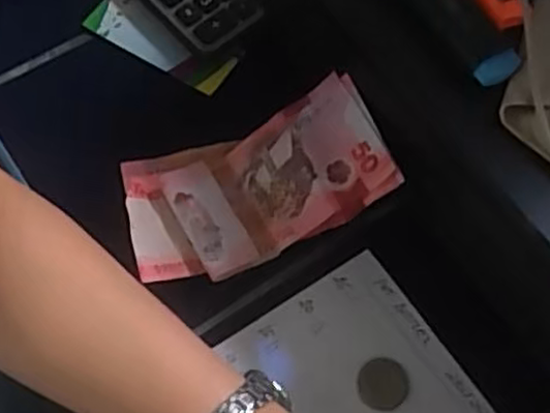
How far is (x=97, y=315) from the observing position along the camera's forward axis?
31.8cm

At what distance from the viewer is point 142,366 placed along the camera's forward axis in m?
0.312

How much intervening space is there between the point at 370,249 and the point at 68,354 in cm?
16.8

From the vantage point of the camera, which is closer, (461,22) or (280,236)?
(461,22)

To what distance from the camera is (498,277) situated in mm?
345

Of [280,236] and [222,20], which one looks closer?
[280,236]

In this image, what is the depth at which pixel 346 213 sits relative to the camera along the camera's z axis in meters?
0.378

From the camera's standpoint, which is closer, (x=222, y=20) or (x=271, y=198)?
(x=271, y=198)

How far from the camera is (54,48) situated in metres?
0.441

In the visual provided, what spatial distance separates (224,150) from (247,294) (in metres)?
0.086

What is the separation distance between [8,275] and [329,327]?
0.163 m

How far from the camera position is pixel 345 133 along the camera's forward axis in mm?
379

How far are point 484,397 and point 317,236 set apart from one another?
11.7 cm

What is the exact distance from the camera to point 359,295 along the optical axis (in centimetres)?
38.4

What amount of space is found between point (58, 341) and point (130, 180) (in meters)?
0.112

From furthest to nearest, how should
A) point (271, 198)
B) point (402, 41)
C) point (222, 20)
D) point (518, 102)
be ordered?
point (222, 20) → point (271, 198) → point (402, 41) → point (518, 102)

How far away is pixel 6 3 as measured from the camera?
44.5 cm

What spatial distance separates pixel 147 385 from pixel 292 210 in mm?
125

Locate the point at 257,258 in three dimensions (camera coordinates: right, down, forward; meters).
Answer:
(-0.009, 0.028, 0.382)

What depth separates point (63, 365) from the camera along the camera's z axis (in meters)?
0.313

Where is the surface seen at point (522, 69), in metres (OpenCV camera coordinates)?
(0.115, -0.063, 0.329)

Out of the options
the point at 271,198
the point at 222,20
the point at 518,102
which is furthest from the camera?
the point at 222,20

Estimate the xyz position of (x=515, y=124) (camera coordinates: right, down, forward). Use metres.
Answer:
(0.109, -0.037, 0.322)
